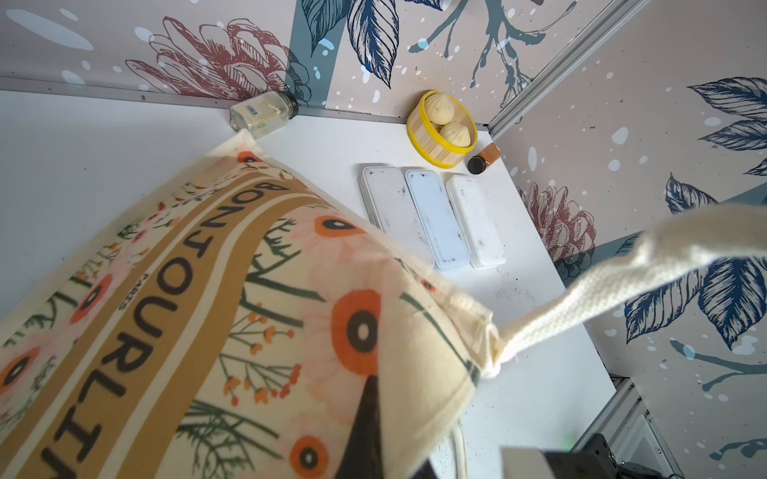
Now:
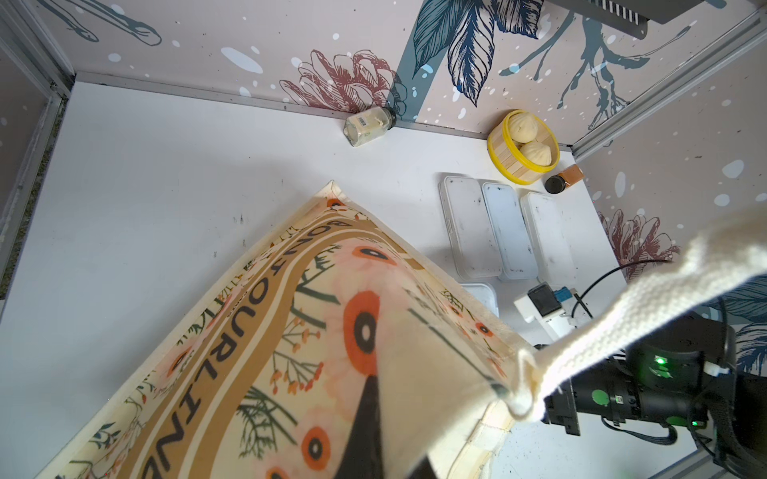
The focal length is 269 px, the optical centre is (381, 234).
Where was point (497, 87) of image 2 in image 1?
[408, 65]
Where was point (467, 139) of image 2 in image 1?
[386, 124]
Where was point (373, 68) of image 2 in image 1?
[258, 43]
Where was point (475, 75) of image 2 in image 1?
[383, 52]
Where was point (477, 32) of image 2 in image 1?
[377, 1]
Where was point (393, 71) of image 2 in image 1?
[285, 47]
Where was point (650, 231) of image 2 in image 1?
[561, 200]
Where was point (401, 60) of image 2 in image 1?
[292, 33]
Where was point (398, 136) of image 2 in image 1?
[305, 126]
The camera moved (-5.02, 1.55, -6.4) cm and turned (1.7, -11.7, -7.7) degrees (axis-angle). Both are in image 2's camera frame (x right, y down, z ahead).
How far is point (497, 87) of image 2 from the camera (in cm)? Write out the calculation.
In image 1: (408, 65)
Lens distortion: small, but non-square pixels can throw off triangulation
Depth ≈ 61.2 cm
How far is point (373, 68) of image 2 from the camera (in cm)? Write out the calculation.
In image 1: (258, 43)
Lens distortion: small, but non-square pixels can throw off triangulation
Depth ≈ 52.6 cm
